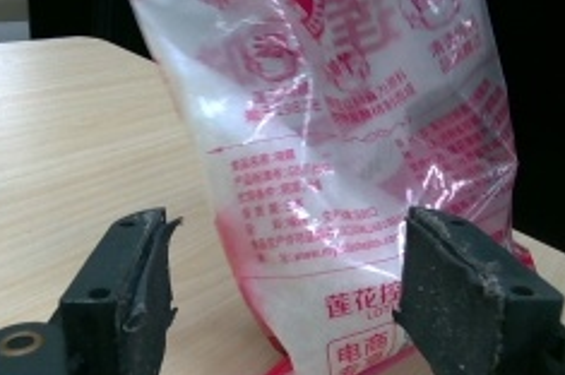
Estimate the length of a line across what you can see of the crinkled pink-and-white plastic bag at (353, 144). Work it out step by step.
True span ≈ 10.7 cm
Endpoints: (208, 176), (508, 110)
Apparent span = √((508 − 208)² + (176 − 110)²) = 307 px
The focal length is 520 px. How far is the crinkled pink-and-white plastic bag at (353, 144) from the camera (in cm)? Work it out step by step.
Distance = focal length × true span ÷ apparent span = 520 × 10.7 ÷ 307 = 18.1 cm
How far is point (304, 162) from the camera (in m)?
0.168
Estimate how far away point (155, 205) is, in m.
0.293
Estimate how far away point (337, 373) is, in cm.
17.0
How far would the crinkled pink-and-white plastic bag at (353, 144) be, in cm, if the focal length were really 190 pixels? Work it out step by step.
Distance = focal length × true span ÷ apparent span = 190 × 10.7 ÷ 307 = 6.6 cm
